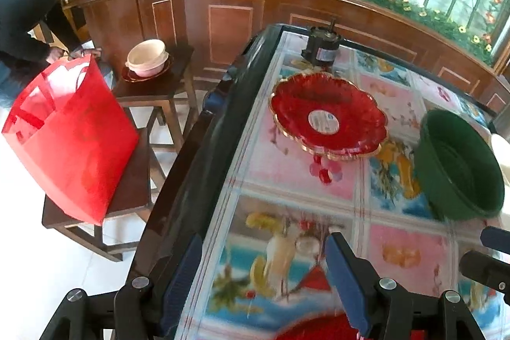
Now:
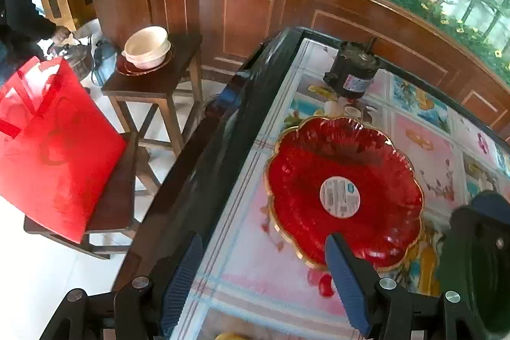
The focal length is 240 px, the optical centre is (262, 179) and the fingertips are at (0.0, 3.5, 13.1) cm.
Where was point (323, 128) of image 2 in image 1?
[305, 80]
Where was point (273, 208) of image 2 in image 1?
[280, 124]
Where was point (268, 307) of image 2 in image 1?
[285, 192]
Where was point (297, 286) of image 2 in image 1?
[303, 176]
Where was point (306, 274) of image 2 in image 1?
[308, 168]
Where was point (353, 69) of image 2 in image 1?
[321, 43]
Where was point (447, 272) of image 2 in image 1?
[425, 174]
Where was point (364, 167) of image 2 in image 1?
[338, 104]
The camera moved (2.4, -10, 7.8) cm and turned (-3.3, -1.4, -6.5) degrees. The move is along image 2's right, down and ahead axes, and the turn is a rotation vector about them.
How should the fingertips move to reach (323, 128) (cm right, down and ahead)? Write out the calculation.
Match in image 1: (305, 80)
Lens distortion: too large to triangulate
Depth by eye ~ 23.2 cm
Right of the camera ~ 6.1 cm
Down from the camera ~ -5.1 cm
From the fingertips = (right, down, depth) - fingertips = (6.1, -5.1, 23.2) - (0.0, 3.5, 13.1) = (6.1, -8.6, 10.1) cm
Between the fingers? no
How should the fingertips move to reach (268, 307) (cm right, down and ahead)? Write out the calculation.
Match in image 1: (285, 192)
Lens distortion: too large to triangulate
Depth by eye ~ 17.1 cm
Right of the camera ~ 0.5 cm
Down from the camera ~ 10.2 cm
From the fingertips = (right, down, depth) - fingertips = (0.5, 10.2, 17.1) - (0.0, 3.5, 13.1) = (0.5, 6.7, 4.0) cm
Between the fingers? no
